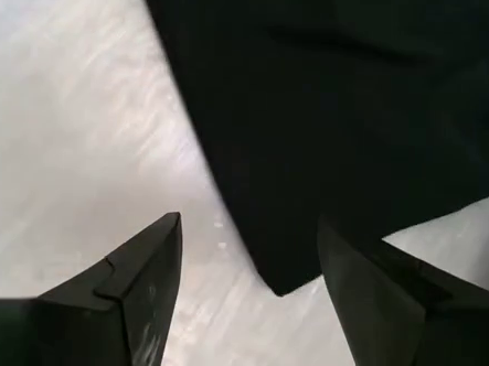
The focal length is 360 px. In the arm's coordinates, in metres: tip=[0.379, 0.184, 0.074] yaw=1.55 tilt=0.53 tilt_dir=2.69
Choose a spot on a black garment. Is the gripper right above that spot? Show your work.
Black garment: pixel (358, 72)
Spot straight below the gripper: (203, 223)
Error right in the picture ~ 0.088 m
Error up in the picture ~ 0.085 m
Picture right, in the arm's axes = (cos(yaw), sin(yaw)) = (cos(1.55), sin(1.55)) = (0.021, 1.000)
Picture up, in the arm's axes = (-sin(yaw), cos(yaw)) = (-1.000, 0.021)
Move = error right * picture right + error up * picture up = 0.088 * (0.021, 1.000) + 0.085 * (-1.000, 0.021) = (-0.083, 0.090) m
Goal = tip + move = (0.379, 0.184) + (-0.083, 0.090) = (0.296, 0.274) m
Distance to move = sqrt((-0.083)**2 + 0.090**2) = 0.122 m
Lined up (within 0.02 m)? 0.122 >= 0.02, so no
